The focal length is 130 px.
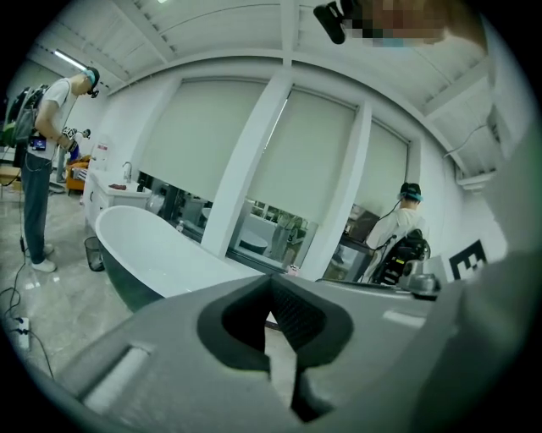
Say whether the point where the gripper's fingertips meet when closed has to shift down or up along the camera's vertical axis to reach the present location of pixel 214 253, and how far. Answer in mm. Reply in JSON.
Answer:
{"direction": "down", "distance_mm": 283}

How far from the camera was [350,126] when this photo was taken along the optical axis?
3.767 feet

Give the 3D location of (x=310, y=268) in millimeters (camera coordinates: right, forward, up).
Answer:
(362, 1115, -483)

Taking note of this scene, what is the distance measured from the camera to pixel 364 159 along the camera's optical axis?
0.96 m

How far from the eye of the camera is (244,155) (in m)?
1.04

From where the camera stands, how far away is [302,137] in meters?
1.19

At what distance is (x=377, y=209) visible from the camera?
3.698 ft

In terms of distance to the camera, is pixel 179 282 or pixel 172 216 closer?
pixel 179 282

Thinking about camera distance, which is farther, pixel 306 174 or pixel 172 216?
pixel 172 216

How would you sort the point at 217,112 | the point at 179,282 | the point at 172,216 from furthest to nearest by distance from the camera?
the point at 172,216 → the point at 217,112 → the point at 179,282

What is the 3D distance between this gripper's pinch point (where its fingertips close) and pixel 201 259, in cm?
117.5

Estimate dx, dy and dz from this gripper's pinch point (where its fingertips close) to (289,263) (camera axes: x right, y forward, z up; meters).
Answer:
(0.216, 1.442, -0.538)

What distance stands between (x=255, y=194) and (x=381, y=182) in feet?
4.48

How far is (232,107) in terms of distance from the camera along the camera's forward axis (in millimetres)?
1197

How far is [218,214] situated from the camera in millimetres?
1079

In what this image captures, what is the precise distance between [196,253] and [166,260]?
370 mm

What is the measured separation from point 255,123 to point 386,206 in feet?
5.23

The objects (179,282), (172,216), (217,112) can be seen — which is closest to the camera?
(179,282)

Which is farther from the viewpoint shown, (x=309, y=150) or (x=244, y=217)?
(x=244, y=217)

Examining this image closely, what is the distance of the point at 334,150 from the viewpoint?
116.8cm

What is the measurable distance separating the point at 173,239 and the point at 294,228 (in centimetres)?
133.1

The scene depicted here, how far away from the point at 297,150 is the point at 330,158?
13.77 inches

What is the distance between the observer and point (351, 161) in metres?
1.01

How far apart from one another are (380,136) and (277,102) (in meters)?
1.24

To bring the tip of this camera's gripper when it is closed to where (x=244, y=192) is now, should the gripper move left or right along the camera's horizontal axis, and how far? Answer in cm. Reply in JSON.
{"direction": "left", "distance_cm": 25.7}

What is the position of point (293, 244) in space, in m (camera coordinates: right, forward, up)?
(0.275, 1.565, -0.352)

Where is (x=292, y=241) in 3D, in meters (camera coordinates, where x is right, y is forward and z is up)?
(0.264, 1.572, -0.310)
